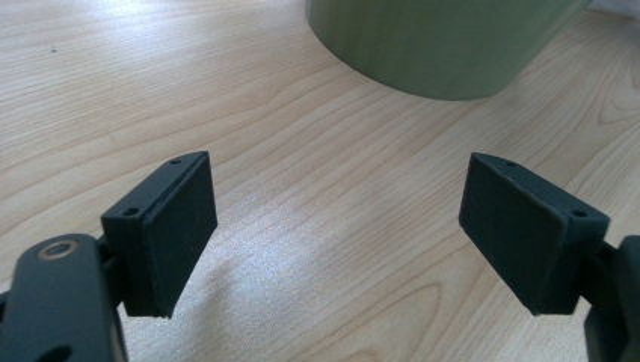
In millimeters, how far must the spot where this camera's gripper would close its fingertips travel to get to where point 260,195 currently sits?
50

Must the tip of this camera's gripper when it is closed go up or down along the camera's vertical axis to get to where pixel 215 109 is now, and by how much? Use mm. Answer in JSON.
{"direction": "up", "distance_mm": 32}

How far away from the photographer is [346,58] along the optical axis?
0.662 feet

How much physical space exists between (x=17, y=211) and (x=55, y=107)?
55mm

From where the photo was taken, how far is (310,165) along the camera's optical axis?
0.519 feet

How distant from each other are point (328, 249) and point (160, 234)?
3.03 inches

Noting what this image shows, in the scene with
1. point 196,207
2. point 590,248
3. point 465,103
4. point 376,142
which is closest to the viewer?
point 590,248

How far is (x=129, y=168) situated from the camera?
142 mm

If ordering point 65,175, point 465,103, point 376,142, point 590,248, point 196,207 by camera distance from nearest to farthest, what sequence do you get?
point 590,248, point 196,207, point 65,175, point 376,142, point 465,103

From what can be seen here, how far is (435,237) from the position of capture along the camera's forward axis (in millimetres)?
148

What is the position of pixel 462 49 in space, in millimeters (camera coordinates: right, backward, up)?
(74, -170, 69)

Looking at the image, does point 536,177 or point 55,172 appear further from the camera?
point 55,172

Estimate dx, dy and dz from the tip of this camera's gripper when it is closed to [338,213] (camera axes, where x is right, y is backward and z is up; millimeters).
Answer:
(4, -39, -19)

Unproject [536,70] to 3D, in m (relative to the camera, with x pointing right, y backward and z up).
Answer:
(0.159, -0.239, 0.082)

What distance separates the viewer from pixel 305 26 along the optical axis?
221mm

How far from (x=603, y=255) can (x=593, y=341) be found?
0.018 meters

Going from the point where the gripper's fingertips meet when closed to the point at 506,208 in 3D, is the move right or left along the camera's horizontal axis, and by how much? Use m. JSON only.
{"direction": "right", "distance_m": 0.044}

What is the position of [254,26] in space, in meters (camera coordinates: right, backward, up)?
(-0.042, -0.212, 0.100)

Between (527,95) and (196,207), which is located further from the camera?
(527,95)

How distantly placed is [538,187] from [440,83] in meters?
0.125

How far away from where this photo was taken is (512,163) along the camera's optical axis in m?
0.094

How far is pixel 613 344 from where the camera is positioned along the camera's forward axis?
0.197 ft

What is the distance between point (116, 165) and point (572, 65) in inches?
12.43

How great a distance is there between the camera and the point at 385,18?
0.552 ft

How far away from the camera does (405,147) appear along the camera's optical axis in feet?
0.575

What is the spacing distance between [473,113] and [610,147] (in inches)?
3.59
